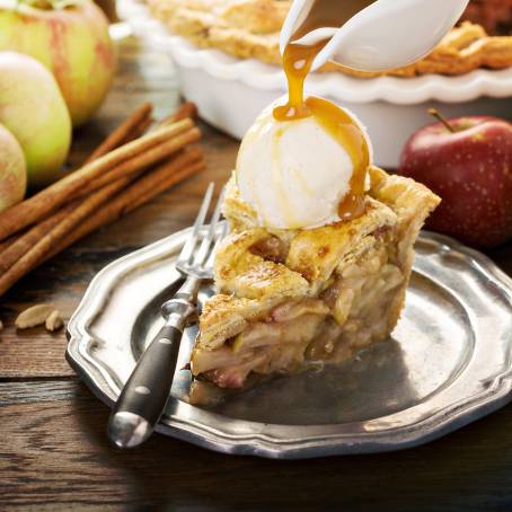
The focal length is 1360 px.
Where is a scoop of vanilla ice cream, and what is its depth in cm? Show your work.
Pixel: (292, 171)
Endpoints: (249, 129), (338, 218)
Size in the image = √((338 − 249)² + (218 − 129)²) = 126 px
True size ≈ 5.7 cm
Distance = focal length × true size ÷ size in the image = 1360 × 5.7 ÷ 126 = 61.5 cm
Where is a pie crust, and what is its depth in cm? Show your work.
Pixel: (308, 287)
Endpoints: (191, 363), (439, 201)
Size in the image = √((439 − 191)² + (363 − 201)²) = 296 px
True size ≈ 13.5 cm
Distance = focal length × true size ÷ size in the image = 1360 × 13.5 ÷ 296 = 62.0 cm
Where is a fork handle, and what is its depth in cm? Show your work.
Pixel: (146, 390)
Endpoints: (120, 447), (175, 325)
Size in the image = √((175 − 120)² + (447 − 325)²) = 134 px
True size ≈ 5.4 cm
Distance = focal length × true size ÷ size in the image = 1360 × 5.4 ÷ 134 = 54.8 cm
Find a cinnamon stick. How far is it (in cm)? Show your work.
Pixel: (137, 195)
Endpoints: (49, 255), (201, 155)
Size in the image = √((201 − 49)² + (255 − 155)²) = 182 px
True size ≈ 10.9 cm
Distance = focal length × true size ÷ size in the image = 1360 × 10.9 ÷ 182 = 81.5 cm
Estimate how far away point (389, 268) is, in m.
0.645
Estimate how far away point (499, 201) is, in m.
0.732
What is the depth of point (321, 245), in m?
0.615
